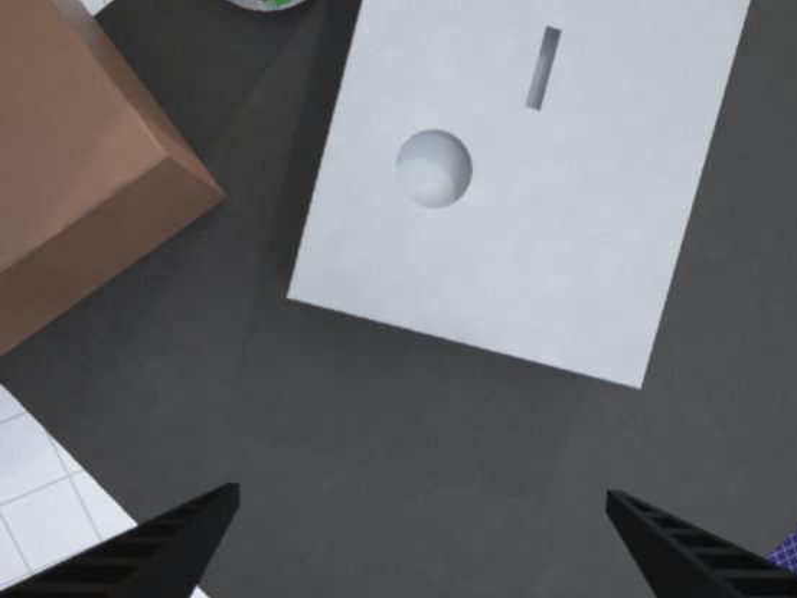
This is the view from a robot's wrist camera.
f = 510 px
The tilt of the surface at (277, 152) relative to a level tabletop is 0°.
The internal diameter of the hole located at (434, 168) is 25 millimetres.
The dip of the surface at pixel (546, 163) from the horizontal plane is 0°.
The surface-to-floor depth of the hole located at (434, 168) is 6 millimetres.
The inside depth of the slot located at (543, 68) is 5 millimetres.
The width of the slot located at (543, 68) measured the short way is 5 millimetres.
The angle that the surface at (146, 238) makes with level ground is 90°.
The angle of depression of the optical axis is 85°.
